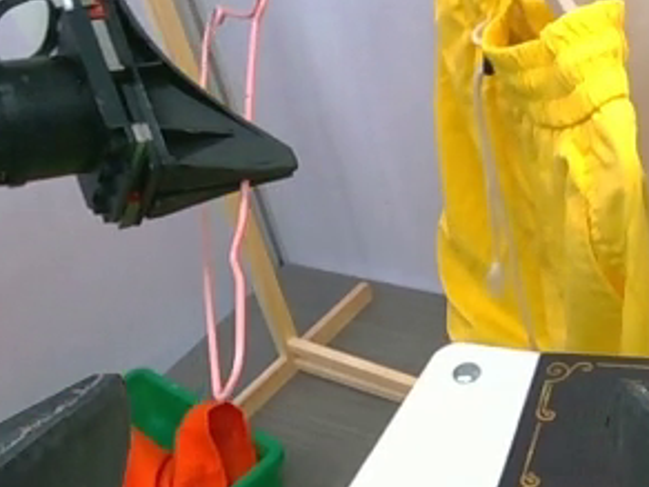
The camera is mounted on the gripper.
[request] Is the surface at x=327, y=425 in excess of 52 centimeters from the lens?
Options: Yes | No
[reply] Yes
